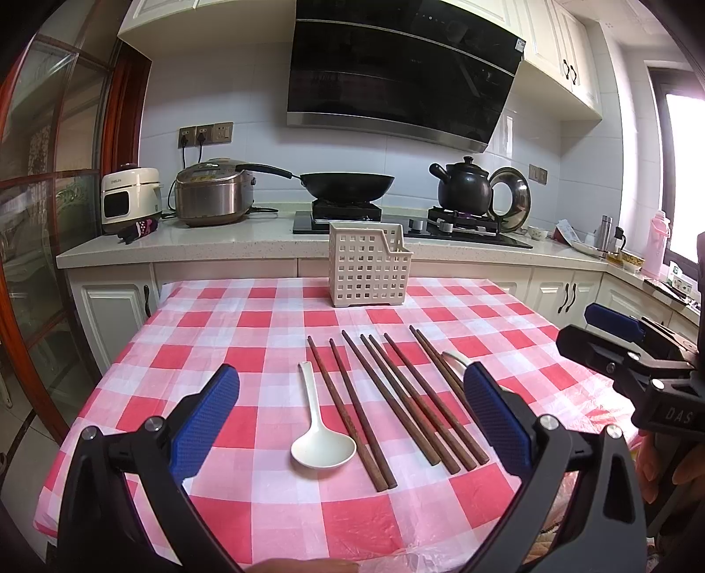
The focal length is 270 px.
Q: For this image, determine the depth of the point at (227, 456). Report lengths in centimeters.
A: Around 19.4 centimeters.
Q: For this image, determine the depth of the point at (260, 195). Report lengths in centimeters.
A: Around 106.9 centimeters.
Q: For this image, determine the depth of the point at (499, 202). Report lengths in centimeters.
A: Around 108.6 centimeters.
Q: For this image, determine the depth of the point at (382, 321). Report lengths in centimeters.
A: Around 45.9 centimeters.
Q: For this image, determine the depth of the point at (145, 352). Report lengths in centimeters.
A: Around 30.9 centimeters.
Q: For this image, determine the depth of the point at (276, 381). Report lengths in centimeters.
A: Around 30.3 centimeters.
